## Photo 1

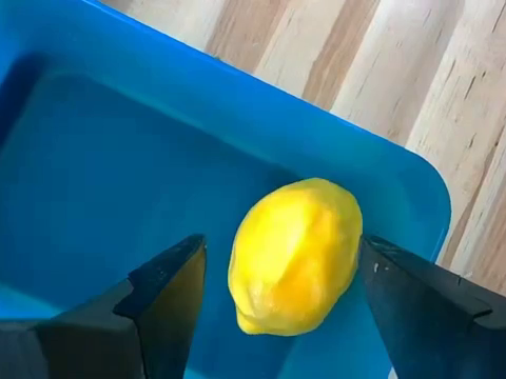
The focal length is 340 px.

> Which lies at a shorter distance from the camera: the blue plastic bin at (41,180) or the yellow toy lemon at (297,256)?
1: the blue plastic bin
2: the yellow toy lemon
2: the yellow toy lemon
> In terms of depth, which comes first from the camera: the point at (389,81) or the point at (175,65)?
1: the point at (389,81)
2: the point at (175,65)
2: the point at (175,65)
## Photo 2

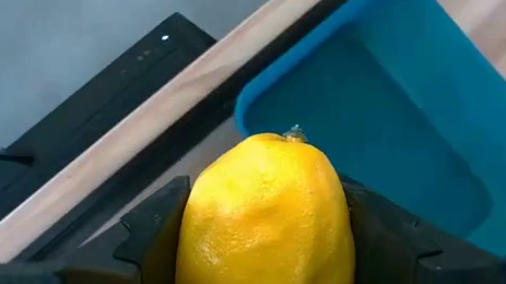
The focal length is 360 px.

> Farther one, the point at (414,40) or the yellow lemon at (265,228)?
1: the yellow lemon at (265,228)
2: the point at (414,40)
2: the point at (414,40)
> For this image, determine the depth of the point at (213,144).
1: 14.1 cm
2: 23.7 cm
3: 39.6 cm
2: 23.7 cm
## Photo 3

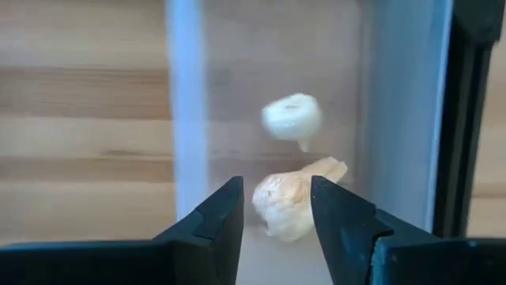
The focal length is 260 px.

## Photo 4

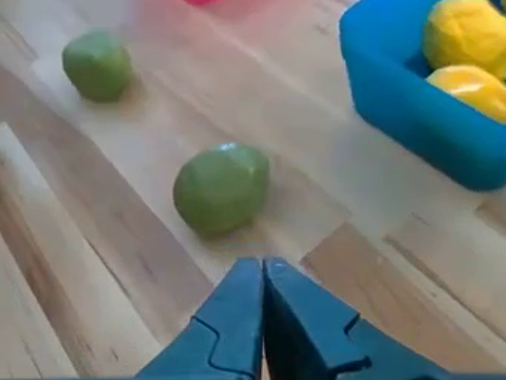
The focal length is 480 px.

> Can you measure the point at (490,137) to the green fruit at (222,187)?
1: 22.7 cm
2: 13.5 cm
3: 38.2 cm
2: 13.5 cm
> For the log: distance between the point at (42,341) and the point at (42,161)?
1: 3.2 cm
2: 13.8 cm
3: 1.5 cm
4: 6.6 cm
2: 13.8 cm
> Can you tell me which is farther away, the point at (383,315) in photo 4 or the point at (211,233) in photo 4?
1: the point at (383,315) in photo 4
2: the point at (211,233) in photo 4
2: the point at (211,233) in photo 4
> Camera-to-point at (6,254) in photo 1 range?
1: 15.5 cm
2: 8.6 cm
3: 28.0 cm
1: 15.5 cm
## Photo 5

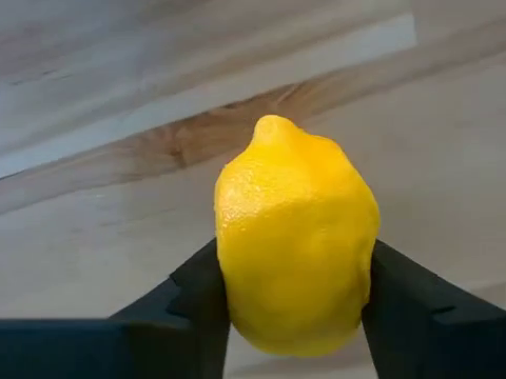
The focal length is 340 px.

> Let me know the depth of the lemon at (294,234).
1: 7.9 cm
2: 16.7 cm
1: 7.9 cm
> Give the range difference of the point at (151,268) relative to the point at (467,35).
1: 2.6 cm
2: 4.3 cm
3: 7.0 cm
1: 2.6 cm
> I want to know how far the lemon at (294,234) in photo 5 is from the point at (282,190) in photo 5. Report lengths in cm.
1.1 cm
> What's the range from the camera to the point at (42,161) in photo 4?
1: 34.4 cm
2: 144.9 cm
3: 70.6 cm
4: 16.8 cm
1: 34.4 cm
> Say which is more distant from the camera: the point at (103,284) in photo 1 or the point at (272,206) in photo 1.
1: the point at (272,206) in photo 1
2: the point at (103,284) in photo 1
2: the point at (103,284) in photo 1
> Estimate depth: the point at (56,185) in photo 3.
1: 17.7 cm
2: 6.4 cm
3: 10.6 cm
1: 17.7 cm
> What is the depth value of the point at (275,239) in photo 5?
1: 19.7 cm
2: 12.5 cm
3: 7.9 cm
3: 7.9 cm
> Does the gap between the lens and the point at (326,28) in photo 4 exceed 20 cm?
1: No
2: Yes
2: Yes
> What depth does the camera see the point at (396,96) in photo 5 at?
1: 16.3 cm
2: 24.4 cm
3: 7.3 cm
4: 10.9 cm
4: 10.9 cm
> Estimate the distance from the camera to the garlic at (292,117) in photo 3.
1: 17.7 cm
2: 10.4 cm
1: 17.7 cm
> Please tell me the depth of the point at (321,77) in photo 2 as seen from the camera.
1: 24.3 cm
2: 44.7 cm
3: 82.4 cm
1: 24.3 cm
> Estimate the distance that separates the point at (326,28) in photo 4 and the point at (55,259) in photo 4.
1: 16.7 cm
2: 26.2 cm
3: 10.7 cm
2: 26.2 cm
